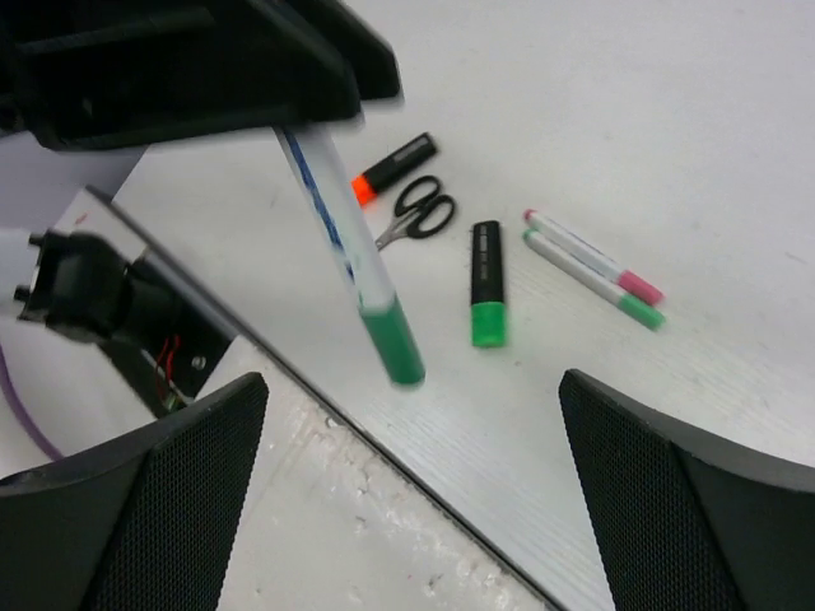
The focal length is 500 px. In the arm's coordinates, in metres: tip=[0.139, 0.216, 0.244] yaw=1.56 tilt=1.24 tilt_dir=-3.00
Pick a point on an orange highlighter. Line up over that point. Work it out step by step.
Orange highlighter: pixel (380, 177)
Where the gripper would land: (556, 437)
Gap right in the picture ≈ -0.138 m
Gap up in the picture ≈ 0.241 m
Picture right, in the arm's axes = (cos(yaw), sin(yaw)) = (cos(1.56), sin(1.56)) = (0.011, 1.000)
Picture up, in the arm's axes = (-sin(yaw), cos(yaw)) = (-1.000, 0.011)
Move = gap right × picture right + gap up × picture up = -0.138 × (0.011, 1.000) + 0.241 × (-1.000, 0.011) = (-0.243, -0.135) m
New position = tip + move = (0.139, 0.216) + (-0.243, -0.135) = (-0.104, 0.081) m
Distance to move = √((-0.243)² + (-0.135)²) = 0.278 m
Lined up to begin with (within 0.02 m)? 0.278 ≥ 0.02, so no
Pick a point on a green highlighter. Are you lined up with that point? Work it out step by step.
Green highlighter: pixel (488, 311)
Where the gripper would land: (556, 437)
Gap right in the picture ≈ -0.041 m
Gap up in the picture ≈ 0.095 m
Picture right, in the arm's axes = (cos(yaw), sin(yaw)) = (cos(1.56), sin(1.56)) = (0.011, 1.000)
Picture up, in the arm's axes = (-sin(yaw), cos(yaw)) = (-1.000, 0.011)
Move = gap right × picture right + gap up × picture up = -0.041 × (0.011, 1.000) + 0.095 × (-1.000, 0.011) = (-0.095, -0.040) m
New position = tip + move = (0.139, 0.216) + (-0.095, -0.040) = (0.044, 0.176) m
Distance to move = √((-0.095)² + (-0.040)²) = 0.103 m
Lined up (within 0.02 m)? 0.103 ≥ 0.02, so no
